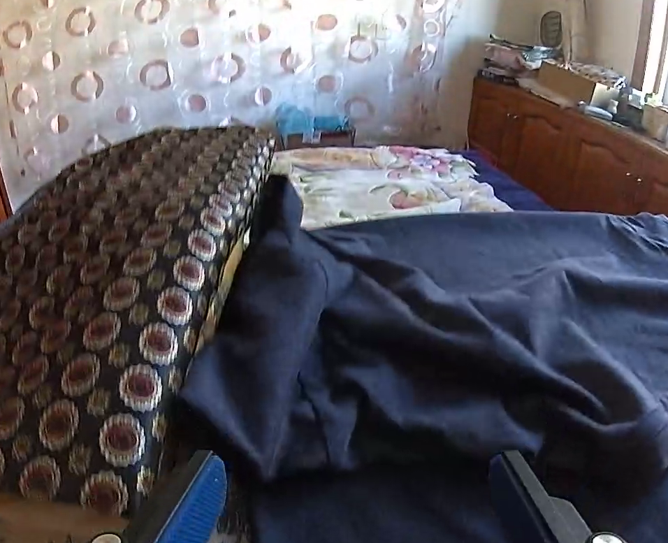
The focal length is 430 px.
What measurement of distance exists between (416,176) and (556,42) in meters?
1.385

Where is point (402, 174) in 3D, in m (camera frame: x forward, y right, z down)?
(1.228, 0.195, -0.286)

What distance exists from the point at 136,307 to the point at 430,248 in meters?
0.212

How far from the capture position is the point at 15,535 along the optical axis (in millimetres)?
125

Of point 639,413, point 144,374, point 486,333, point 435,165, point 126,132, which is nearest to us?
point 144,374

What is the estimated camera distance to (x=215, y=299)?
7.22 inches

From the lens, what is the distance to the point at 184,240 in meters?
0.179

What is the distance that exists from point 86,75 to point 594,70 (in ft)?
7.121

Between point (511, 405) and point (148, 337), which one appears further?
point (511, 405)

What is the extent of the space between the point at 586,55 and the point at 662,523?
220.4 centimetres

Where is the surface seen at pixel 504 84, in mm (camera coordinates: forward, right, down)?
(1827, 783, -927)

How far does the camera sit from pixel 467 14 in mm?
1805

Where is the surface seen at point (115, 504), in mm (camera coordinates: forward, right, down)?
(100, -65, 64)

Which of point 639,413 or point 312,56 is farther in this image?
point 312,56

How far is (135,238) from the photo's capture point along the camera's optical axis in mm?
179

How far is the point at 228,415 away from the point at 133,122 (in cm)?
188.0

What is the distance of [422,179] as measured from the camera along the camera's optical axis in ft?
3.953

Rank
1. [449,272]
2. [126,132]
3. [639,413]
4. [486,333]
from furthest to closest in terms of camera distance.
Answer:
[126,132] → [449,272] → [486,333] → [639,413]

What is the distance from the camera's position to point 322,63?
1.803 m

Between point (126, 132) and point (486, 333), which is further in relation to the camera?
point (126, 132)

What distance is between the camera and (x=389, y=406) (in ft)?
0.583

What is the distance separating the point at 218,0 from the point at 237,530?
191.9cm

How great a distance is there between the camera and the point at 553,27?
5.835 feet
